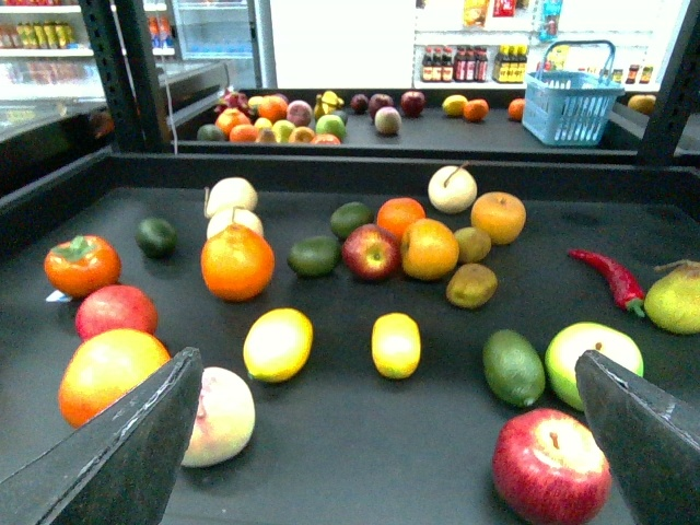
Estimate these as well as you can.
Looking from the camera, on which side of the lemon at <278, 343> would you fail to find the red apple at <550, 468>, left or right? Left
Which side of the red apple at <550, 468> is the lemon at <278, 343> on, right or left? Left
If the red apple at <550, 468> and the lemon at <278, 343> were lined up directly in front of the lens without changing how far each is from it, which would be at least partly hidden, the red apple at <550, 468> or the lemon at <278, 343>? The lemon
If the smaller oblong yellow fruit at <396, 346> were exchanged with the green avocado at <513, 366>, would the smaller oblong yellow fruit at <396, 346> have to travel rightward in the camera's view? Yes
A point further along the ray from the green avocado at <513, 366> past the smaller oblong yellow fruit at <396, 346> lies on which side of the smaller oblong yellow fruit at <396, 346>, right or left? Left
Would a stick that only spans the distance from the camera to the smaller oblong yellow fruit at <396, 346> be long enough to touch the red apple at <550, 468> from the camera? Yes
